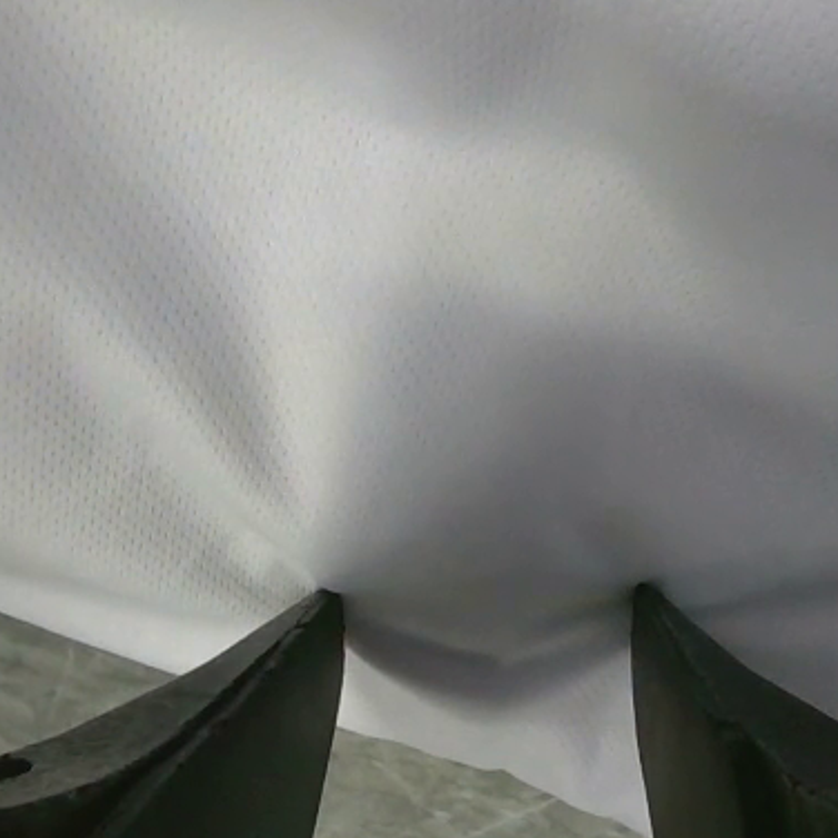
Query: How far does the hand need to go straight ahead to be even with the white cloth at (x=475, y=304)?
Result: 15 mm in the pointing direction.
